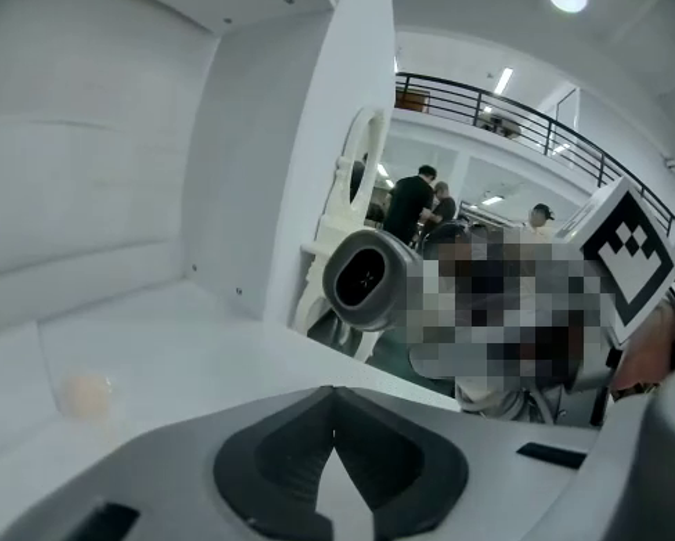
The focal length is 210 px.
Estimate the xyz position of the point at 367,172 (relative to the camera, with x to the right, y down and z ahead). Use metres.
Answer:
(0.217, -0.716, 1.455)

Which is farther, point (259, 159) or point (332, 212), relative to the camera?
point (332, 212)

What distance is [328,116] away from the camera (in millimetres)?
739

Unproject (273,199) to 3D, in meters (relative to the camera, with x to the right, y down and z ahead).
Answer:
(-0.090, -0.101, 0.282)

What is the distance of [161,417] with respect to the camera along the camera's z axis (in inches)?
5.23

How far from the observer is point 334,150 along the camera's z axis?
2.920 ft

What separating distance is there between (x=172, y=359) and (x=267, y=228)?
0.709 ft

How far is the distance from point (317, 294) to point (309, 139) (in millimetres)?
663

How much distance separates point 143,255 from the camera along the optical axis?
29.6cm

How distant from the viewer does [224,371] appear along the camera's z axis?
216 mm

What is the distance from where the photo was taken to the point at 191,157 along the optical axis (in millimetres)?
325

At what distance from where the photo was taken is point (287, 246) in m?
0.82

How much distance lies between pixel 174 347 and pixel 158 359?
28 millimetres

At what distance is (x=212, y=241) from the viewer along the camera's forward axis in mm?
338

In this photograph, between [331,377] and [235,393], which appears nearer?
[235,393]

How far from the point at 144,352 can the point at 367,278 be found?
0.922ft

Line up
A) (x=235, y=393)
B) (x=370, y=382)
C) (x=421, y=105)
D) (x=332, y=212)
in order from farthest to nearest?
1. (x=421, y=105)
2. (x=332, y=212)
3. (x=370, y=382)
4. (x=235, y=393)

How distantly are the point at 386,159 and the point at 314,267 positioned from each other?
3993mm

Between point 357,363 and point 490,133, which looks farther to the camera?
point 490,133

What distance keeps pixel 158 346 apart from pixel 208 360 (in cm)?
7.3

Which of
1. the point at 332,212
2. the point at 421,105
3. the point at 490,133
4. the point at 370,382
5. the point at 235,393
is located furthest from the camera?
the point at 421,105

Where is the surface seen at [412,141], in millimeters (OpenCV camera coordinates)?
(1275, -2188, 3184)

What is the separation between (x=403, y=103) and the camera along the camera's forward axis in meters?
3.11
